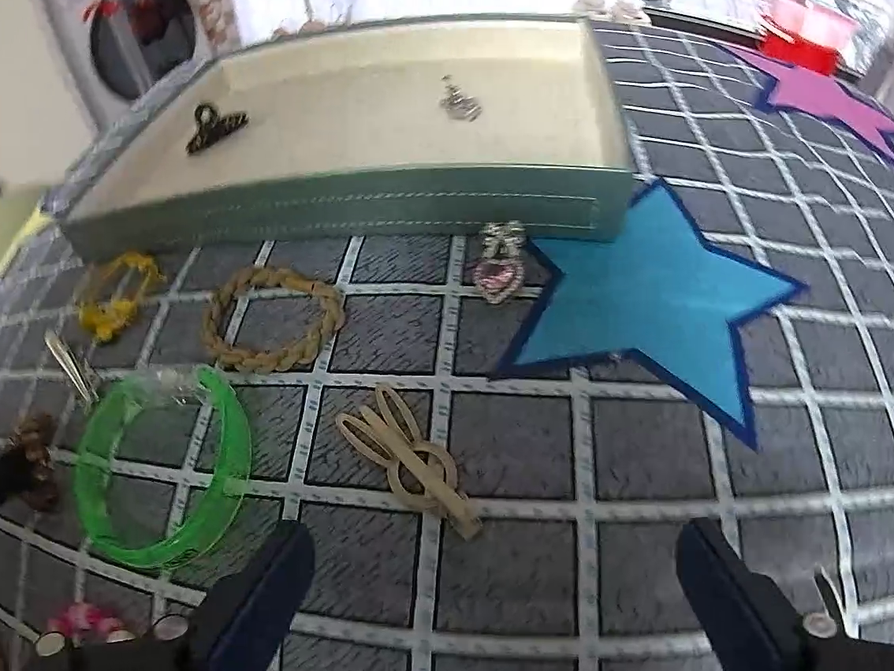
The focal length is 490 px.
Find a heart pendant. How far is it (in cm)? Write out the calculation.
Pixel: (495, 277)
Endpoints: (473, 280), (521, 282)
Apparent span = sqrt((521 - 473)^2 + (282 - 280)^2) = 48 px
Real span: about 1.7 cm
Distance from the camera = focal length * real span / apparent span = 490 * 1.7 / 48 = 17.4 cm
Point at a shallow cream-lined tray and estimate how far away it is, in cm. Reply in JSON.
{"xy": [350, 142], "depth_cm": 22.5}
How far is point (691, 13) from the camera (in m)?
1.34
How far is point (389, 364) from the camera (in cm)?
15.8
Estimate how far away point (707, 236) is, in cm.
18.7
